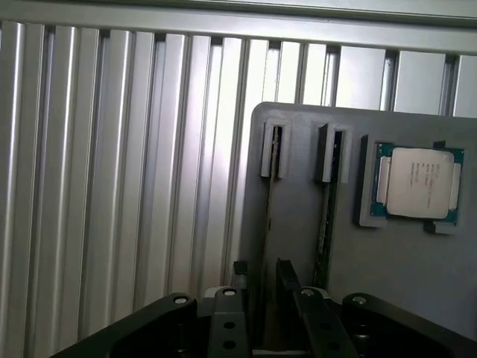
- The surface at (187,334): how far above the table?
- Its height is 11.0 cm.
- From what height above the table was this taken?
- The camera is at 20.5 cm.
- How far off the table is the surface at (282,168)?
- Its height is 3.1 cm.
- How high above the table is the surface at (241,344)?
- Its height is 13.1 cm.
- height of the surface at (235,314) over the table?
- Its height is 11.5 cm.
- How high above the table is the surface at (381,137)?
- It's 1.5 cm up.
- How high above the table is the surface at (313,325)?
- Its height is 12.1 cm.
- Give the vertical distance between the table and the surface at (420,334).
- It's 12.4 cm up.
